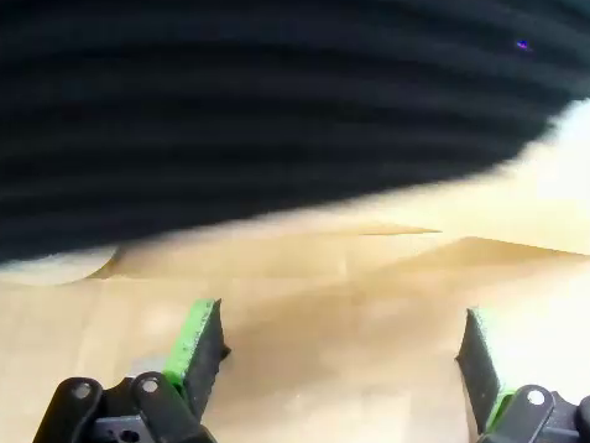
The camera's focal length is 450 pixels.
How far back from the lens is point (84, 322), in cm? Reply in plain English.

The distance between the lens and point (84, 322) is 27.7 cm.

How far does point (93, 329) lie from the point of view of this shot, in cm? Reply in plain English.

From the lens, point (93, 329) is about 27.2 cm away.

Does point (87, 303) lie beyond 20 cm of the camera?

Yep

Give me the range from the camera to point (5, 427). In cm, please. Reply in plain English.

In this image, the depth of point (5, 427) is roughly 21.6 cm.

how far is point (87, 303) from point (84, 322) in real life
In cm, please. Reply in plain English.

Point (84, 322) and point (87, 303) sit about 1.5 cm from each other.

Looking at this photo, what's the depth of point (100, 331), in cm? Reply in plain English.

The z-distance from the camera to point (100, 331) is 27.1 cm.

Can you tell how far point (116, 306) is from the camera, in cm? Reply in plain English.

Relative to the camera, point (116, 306) sits at a depth of 28.6 cm.

